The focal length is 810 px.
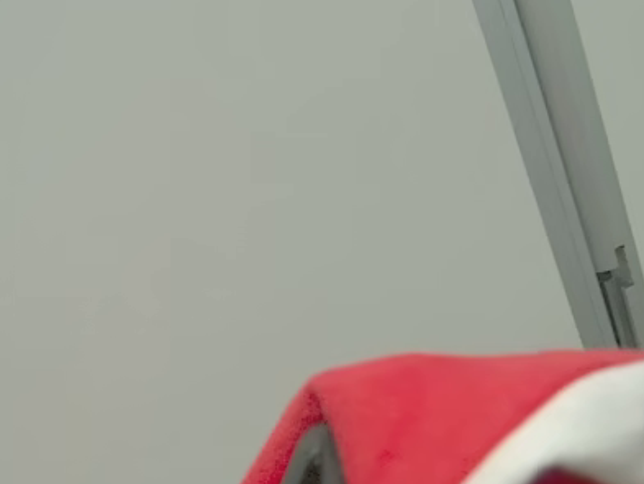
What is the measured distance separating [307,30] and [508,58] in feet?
0.44

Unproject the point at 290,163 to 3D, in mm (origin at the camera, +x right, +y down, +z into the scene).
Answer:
(-19, -48, 521)

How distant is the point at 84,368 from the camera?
50.9 cm

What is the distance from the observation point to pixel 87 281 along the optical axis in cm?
50.4

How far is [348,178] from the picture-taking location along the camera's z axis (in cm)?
53.1

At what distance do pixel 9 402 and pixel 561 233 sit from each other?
38.1 cm

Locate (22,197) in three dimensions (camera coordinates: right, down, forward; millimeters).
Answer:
(-173, -24, 490)

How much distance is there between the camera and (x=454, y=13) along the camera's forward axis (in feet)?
1.74

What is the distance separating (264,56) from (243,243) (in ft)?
0.38

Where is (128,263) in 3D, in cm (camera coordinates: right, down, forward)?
(-11.7, 1.4, 50.8)

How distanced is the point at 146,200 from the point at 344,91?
140 millimetres

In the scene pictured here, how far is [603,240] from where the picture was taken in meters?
0.58

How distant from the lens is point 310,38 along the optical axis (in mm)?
514

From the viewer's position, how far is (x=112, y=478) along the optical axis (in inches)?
20.51

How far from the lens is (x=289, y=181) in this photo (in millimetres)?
523

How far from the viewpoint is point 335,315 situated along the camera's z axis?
54.0cm
